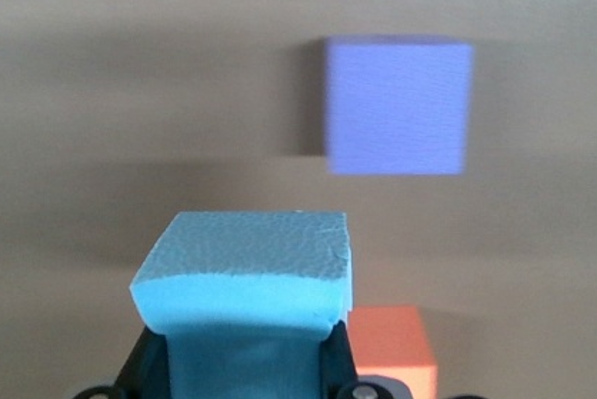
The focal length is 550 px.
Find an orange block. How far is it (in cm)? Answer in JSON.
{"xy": [387, 336], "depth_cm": 32.0}
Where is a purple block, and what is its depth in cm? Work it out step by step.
Location: (397, 89)
Endpoints: (327, 105), (469, 105)
Apparent size = 469 - 327 = 142 px
Real size ≈ 6.1 cm
Depth = focal length · real size / apparent size = 550 · 6.1 / 142 = 23.6 cm
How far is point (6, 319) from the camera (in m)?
0.345
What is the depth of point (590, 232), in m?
0.314
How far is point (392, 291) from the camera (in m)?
0.329
